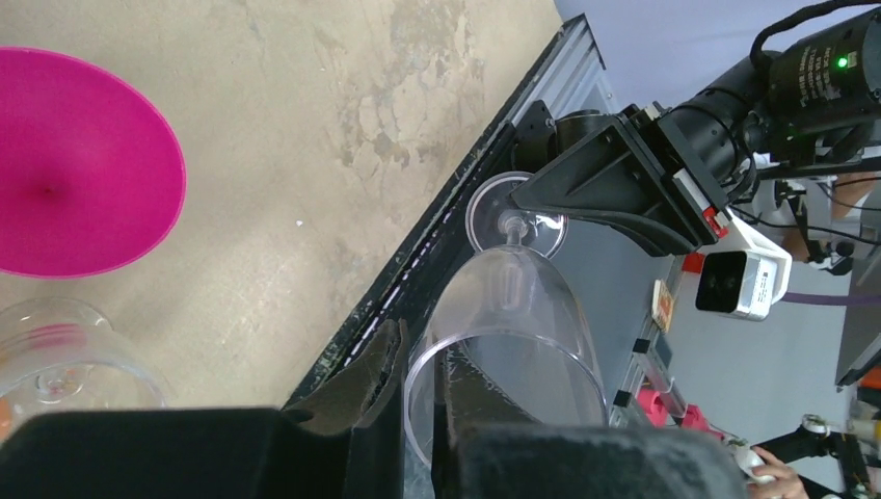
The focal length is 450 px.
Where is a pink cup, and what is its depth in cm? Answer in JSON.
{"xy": [92, 176], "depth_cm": 23.6}
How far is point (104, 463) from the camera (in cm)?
3.0
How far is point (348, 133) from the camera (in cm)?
43.0
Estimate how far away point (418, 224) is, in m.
0.492
